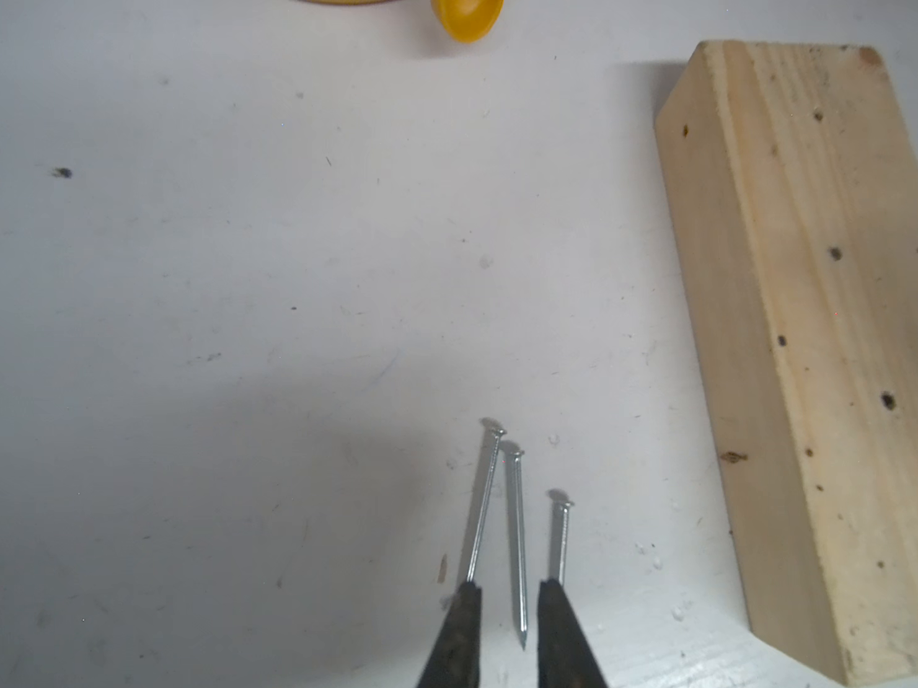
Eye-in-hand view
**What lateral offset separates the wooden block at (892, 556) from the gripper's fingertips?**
4.4 in right

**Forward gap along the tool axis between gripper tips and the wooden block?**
0.9 in

